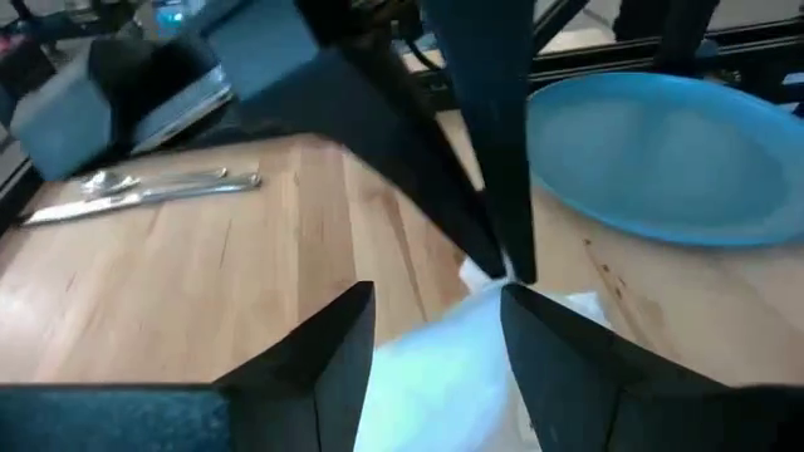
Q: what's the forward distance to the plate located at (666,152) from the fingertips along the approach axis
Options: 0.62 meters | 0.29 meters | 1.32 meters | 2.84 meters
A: 0.29 meters
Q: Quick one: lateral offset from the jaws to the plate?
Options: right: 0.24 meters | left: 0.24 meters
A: right: 0.24 meters
